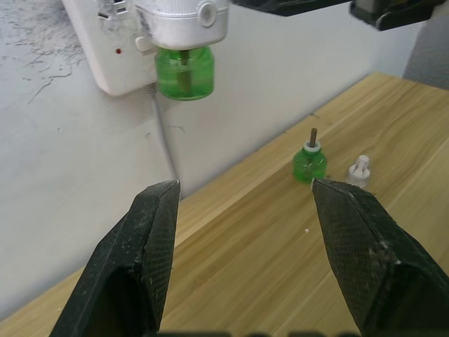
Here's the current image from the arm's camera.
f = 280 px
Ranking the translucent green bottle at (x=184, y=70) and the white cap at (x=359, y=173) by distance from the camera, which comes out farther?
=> Looks like the white cap.
